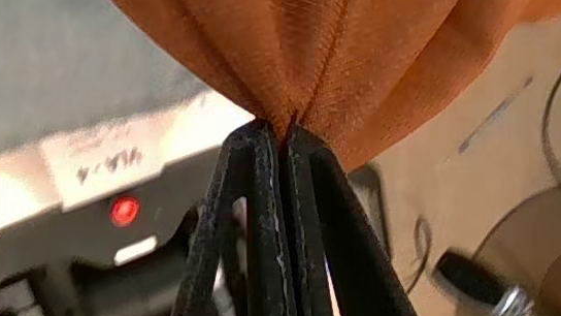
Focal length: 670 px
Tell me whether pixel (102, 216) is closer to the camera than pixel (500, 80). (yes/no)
Yes
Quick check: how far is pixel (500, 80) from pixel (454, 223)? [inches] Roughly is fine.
10 in
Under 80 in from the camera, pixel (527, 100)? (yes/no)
Yes
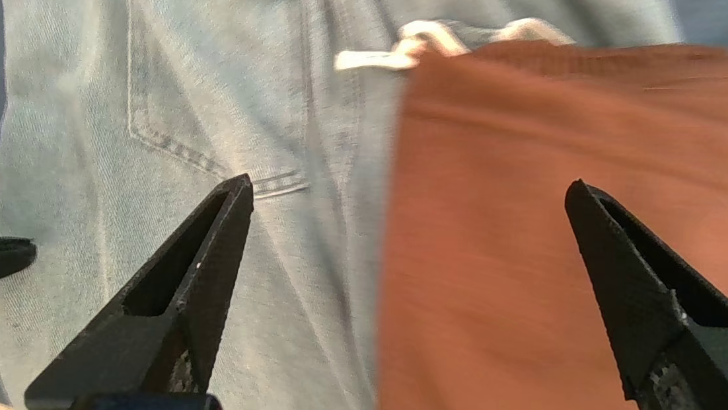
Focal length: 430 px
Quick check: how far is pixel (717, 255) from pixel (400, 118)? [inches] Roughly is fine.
7 in
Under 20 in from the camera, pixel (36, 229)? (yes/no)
Yes
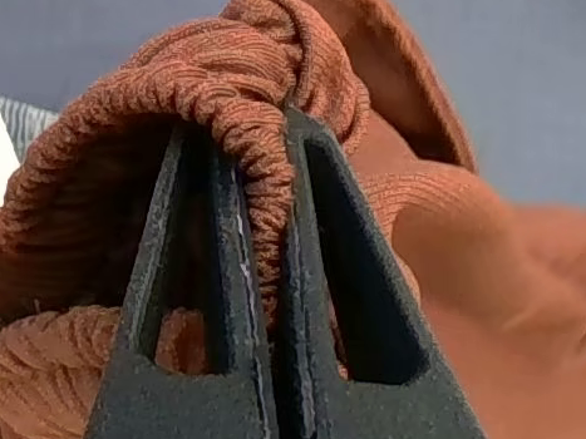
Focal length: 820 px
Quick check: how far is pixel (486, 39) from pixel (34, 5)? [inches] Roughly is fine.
19 in
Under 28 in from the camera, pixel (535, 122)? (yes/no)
No
